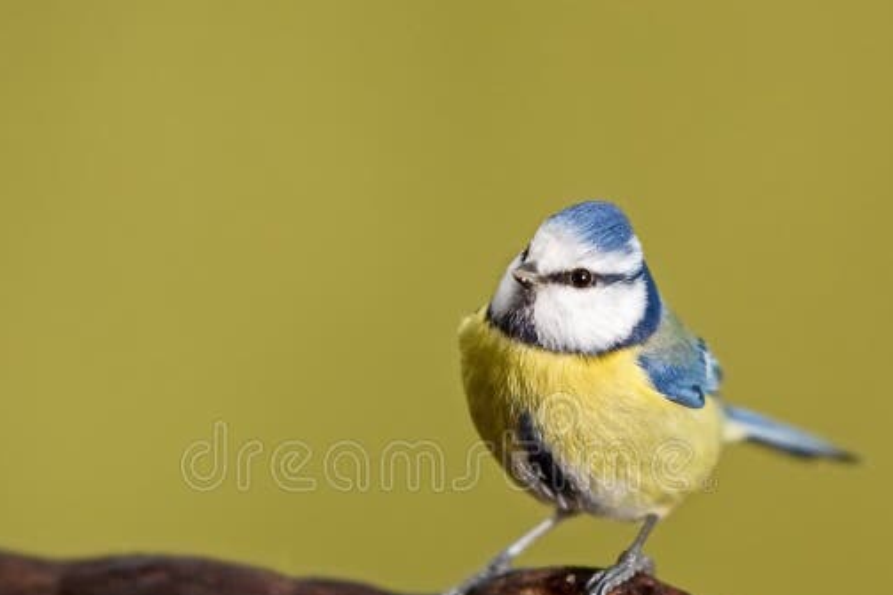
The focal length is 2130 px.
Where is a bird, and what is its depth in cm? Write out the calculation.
Location: (599, 393)
Endpoints: (545, 219), (652, 571)
Span in the image = √((652 − 545)² + (571 − 219)²) = 368 px
Real span ≈ 6.9 cm
Distance from the camera = focal length × real span ÷ span in the image = 2130 × 6.9 ÷ 368 = 39.9 cm
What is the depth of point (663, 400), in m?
0.40
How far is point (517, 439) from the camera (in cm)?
40.3
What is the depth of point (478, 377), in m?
0.40
